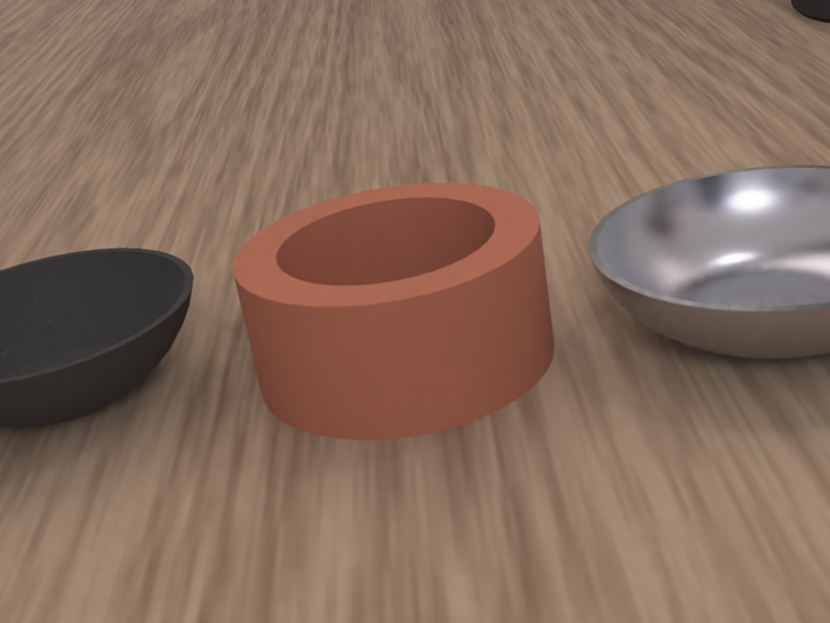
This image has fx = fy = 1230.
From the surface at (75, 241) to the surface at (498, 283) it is 11.9 in.
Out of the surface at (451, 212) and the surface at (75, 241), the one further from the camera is the surface at (75, 241).
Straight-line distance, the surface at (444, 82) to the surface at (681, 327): 17.0 in.
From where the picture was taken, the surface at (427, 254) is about 18.2 in away.
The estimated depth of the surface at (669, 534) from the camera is 12.9 in.
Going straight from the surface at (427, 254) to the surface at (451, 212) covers 0.9 in.
